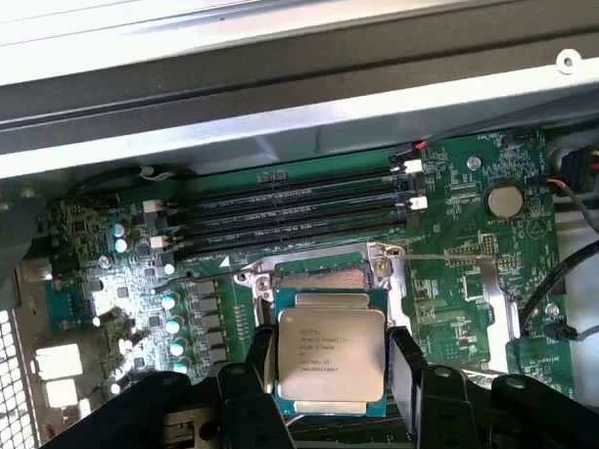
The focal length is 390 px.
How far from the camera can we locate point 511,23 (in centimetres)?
7.4

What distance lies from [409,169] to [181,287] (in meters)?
0.15

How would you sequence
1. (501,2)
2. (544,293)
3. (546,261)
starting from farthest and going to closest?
(546,261) > (544,293) > (501,2)

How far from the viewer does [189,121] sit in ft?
0.26

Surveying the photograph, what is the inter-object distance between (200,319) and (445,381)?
6.80 inches

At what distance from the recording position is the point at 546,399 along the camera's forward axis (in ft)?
0.29

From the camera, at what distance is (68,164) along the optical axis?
0.08m

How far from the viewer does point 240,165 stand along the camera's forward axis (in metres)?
0.23

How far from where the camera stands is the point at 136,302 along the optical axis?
24.0 cm

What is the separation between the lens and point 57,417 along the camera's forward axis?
222 millimetres

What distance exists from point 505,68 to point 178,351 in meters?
0.22

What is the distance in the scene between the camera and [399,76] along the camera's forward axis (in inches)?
3.01

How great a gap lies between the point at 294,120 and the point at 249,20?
0.657ft

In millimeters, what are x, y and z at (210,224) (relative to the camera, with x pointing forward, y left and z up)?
(234, 54, 0)

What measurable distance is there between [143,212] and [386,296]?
6.27 inches

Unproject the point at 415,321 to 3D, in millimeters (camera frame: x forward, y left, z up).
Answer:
(235, -71, -60)

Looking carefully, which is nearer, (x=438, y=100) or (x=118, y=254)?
(x=438, y=100)

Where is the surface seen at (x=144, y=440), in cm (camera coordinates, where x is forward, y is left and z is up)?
(8.5, 3.5, -4.8)

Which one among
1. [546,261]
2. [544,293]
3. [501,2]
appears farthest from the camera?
[546,261]

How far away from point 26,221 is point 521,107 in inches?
9.29

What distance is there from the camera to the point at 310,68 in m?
0.08

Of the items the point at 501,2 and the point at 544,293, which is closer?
the point at 501,2
